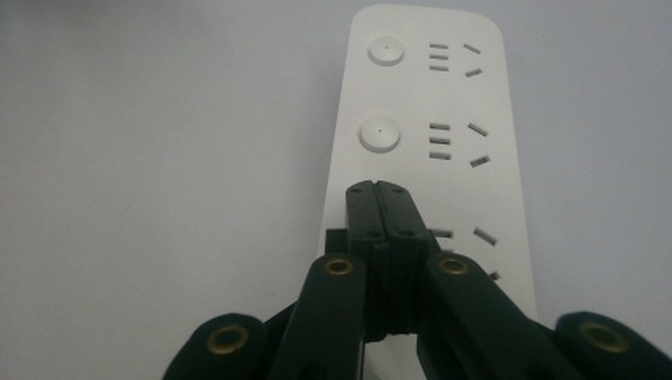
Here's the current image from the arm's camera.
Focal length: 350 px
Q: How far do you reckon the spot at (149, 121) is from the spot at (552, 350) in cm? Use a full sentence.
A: As the crow flies, the spot at (149, 121) to the spot at (552, 350) is 17.7 cm.
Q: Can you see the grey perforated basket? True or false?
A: false
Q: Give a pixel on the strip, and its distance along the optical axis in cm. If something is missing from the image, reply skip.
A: (412, 95), 13.5 cm
